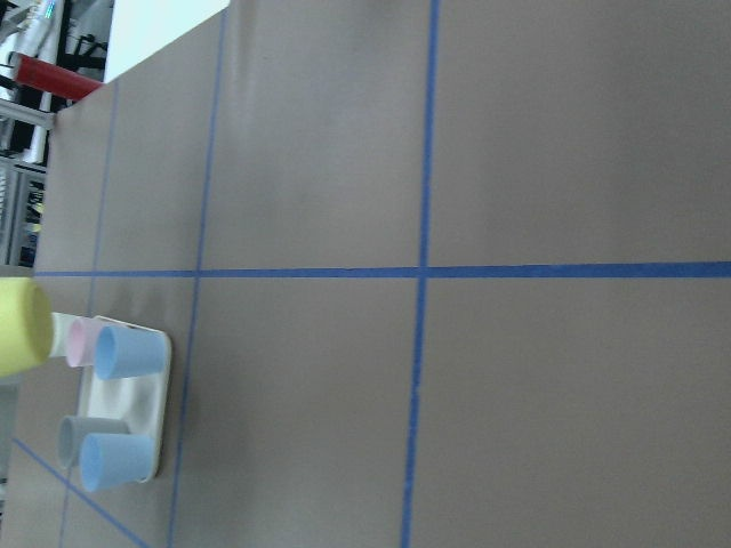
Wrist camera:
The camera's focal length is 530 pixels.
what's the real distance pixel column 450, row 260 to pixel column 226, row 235 It comes to 36.4 cm.
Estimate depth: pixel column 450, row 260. 45.4 cm, roughly.
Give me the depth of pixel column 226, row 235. It's roughly 70.6 cm from the lens.
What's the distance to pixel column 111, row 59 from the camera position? I'd say 138.7 cm.
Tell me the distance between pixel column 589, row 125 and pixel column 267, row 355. Roughly 41.3 cm in a straight line.
